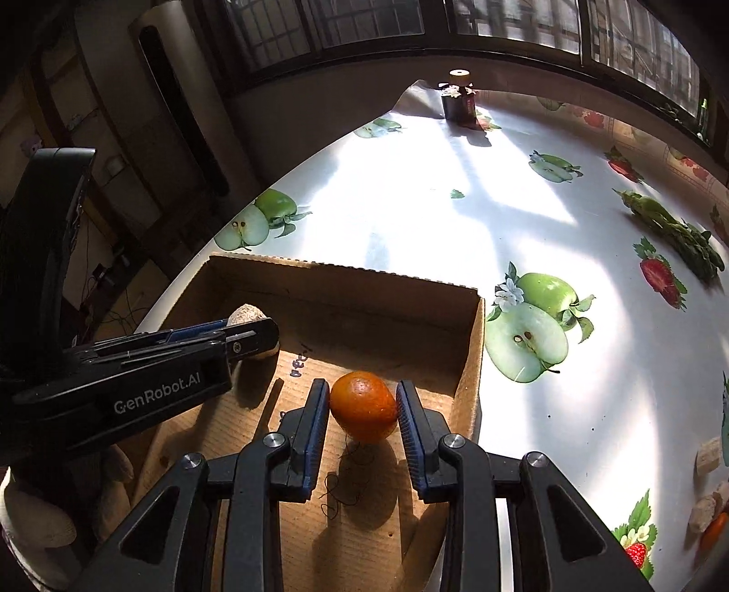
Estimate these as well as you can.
**Does the mandarin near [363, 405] measure more than 4 cm in width?
(1) Yes
(2) No**
(2)

**If someone slid the mandarin over to the small bottle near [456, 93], would it travel up or down in the frame?
(1) down
(2) up**
(2)

**Would carrying the small bottle to the mandarin move it farther from the camera or closer to the camera?
(1) farther
(2) closer**
(2)

